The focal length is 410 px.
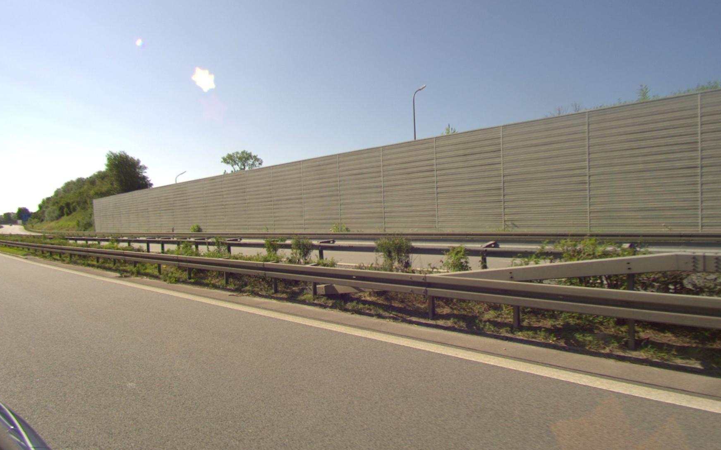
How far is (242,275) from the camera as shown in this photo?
10.2 meters

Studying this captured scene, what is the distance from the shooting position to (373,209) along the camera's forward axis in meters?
27.9

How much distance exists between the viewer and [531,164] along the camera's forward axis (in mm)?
21153

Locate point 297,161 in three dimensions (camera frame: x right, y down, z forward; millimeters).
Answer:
(-5061, -4887, 32735)

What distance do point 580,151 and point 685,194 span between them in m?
4.34

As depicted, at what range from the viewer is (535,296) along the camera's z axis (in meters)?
5.27

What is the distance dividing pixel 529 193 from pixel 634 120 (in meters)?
5.28

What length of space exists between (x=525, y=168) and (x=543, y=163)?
2.89 feet

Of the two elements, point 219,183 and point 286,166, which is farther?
point 219,183

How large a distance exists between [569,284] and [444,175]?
19.9m

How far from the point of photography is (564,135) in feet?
66.1

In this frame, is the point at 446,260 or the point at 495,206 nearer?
the point at 446,260

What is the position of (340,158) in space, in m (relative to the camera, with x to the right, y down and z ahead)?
(-1.45, -4.67, 29.64)

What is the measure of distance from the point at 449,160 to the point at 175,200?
36074 millimetres

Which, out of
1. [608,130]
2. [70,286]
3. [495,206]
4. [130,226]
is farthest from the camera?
[130,226]

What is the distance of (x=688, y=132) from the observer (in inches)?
679

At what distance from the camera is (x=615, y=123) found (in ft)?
61.7

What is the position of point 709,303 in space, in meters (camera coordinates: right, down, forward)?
(3.42, 0.75, 4.15)

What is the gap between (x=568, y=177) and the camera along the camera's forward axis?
792 inches

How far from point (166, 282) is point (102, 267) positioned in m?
6.10

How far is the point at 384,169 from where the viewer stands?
88.8ft

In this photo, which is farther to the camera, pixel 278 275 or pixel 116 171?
pixel 116 171

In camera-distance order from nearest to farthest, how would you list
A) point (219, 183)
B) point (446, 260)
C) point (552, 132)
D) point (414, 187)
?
1. point (446, 260)
2. point (552, 132)
3. point (414, 187)
4. point (219, 183)
